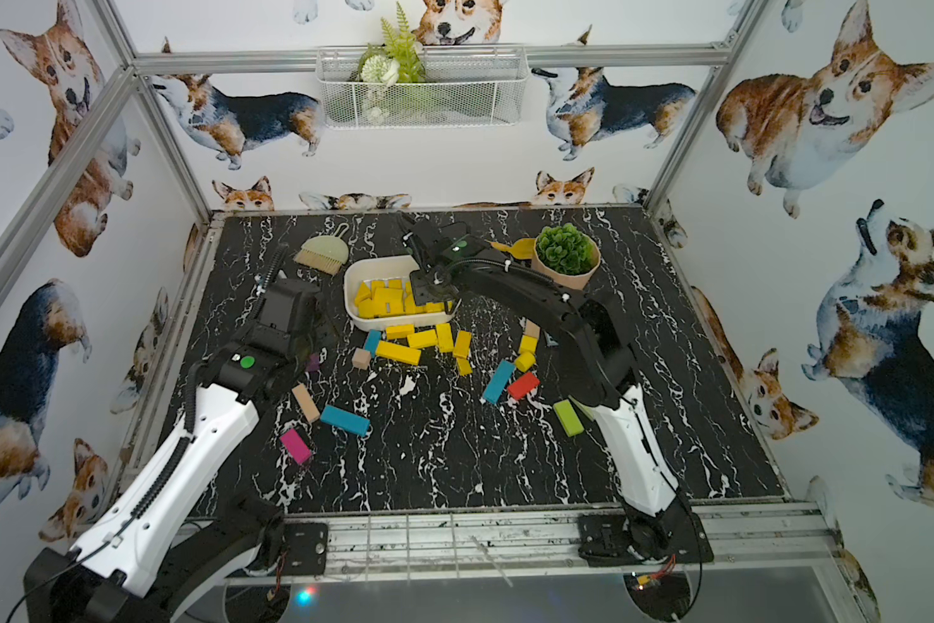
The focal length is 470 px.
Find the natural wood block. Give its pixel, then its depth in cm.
(308, 407), 89.8 cm
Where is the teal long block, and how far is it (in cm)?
(349, 421), 88.0 cm
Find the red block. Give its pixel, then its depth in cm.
(520, 389), 92.5 cm
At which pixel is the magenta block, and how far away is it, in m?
(291, 440), 0.861 m
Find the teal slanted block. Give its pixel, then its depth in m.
(497, 381), 0.929 m
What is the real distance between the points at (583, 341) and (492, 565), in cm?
43.2
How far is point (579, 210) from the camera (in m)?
1.26
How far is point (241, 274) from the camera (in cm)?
111.8
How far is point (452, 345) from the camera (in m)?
0.98
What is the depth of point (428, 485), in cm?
81.7
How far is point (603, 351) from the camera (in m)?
0.61
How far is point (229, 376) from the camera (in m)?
0.52
